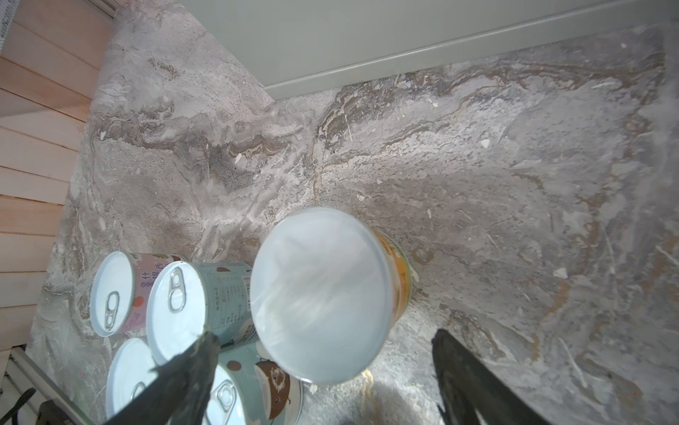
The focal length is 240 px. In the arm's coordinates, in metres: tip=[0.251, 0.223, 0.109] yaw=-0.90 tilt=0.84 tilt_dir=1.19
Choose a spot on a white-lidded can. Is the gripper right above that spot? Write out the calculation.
White-lidded can: at (319, 294)
Where the gripper would land: (331, 337)
Error right in the picture ≈ -0.006 m
Error up in the picture ≈ 0.017 m
Picture right, in the arm's axes = (cos(yaw), sin(yaw)) = (cos(-0.90), sin(-0.90)) = (0.622, -0.783)
Picture up, in the arm's axes = (-sin(yaw), cos(yaw)) = (0.783, 0.622)
Move = error right × picture right + error up × picture up = -0.006 × (0.622, -0.783) + 0.017 × (0.783, 0.622) = (0.010, 0.015) m
New position = tip + move = (0.251, 0.223) + (0.010, 0.015) = (0.261, 0.238) m
Length of the move = √(0.010² + 0.015²) = 0.018 m
Lined up (within 0.02 m)? 0.018 < 0.02, so yes
